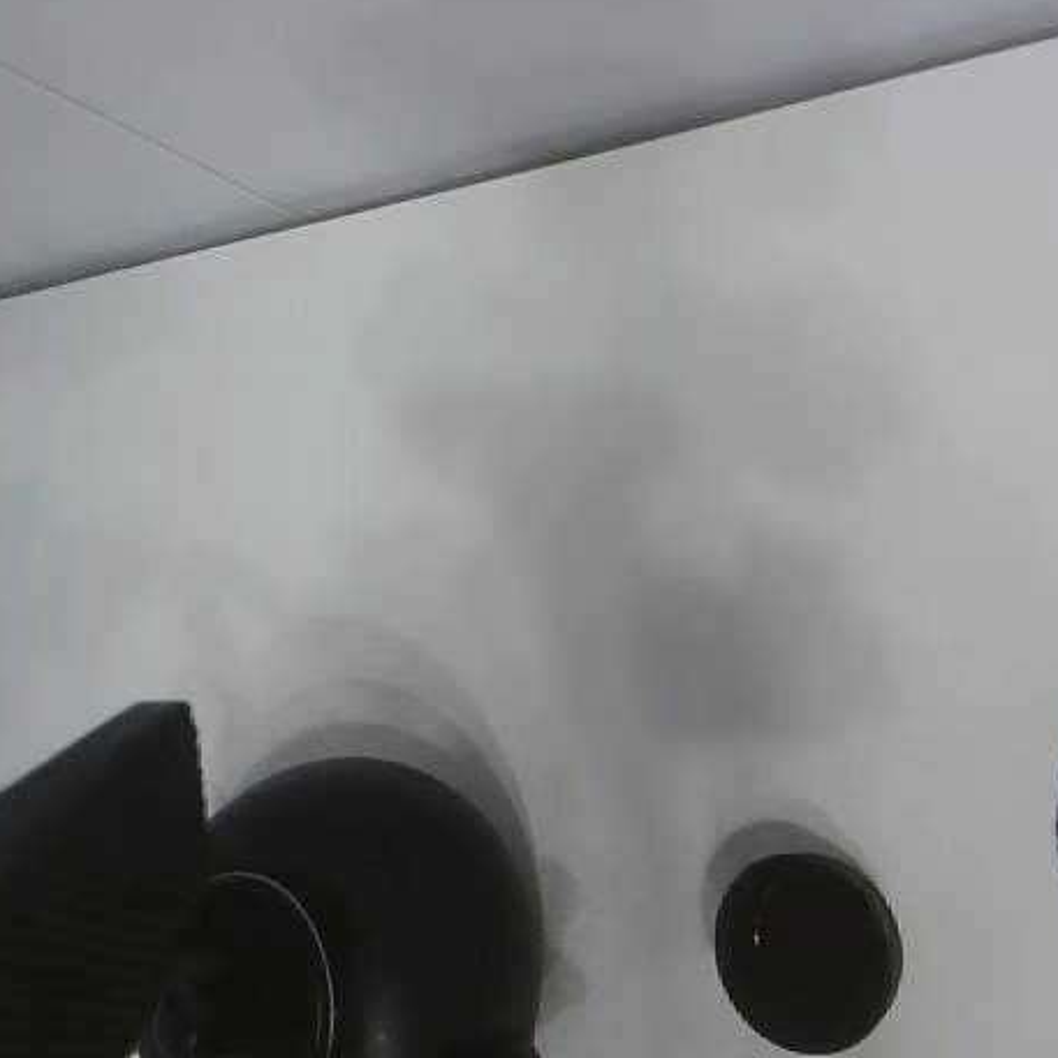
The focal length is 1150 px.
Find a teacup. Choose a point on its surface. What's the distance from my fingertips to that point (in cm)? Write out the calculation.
Where the fingertips would meet: at (606, 763), depth ~ 12.0 cm
Teacup: at (806, 950), depth ~ 32.9 cm
Forward = object depth - fingertip depth = 32.9 - 12.0 = 20.9 cm
Right of the fingertips ~ 5.7 cm
Down from the fingertips ~ 10.7 cm
Distance = sqrt(forward**2 + right**2 + down**2) = sqrt(20.9**2 + 5.7**2 + 10.7**2) = 24.2 cm
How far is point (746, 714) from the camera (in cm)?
36.6
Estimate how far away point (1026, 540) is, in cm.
34.1
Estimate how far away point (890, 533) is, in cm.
35.8
